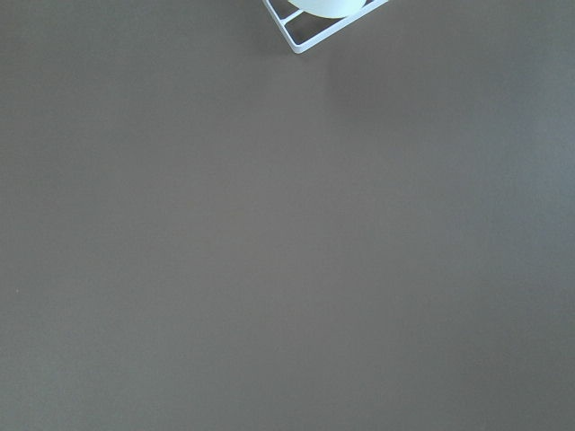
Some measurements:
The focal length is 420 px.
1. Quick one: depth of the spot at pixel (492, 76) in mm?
About 360 millimetres.
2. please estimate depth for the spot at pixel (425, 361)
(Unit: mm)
About 356 millimetres.
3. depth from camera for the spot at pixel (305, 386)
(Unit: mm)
About 358 millimetres.
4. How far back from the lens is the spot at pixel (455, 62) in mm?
About 361 millimetres.
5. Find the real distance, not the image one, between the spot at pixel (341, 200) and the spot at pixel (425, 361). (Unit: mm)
About 154 millimetres.
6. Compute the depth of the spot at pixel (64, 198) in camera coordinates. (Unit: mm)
About 366 millimetres.
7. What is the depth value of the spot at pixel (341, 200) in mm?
About 360 millimetres.
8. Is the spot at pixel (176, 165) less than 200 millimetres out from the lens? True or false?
False.
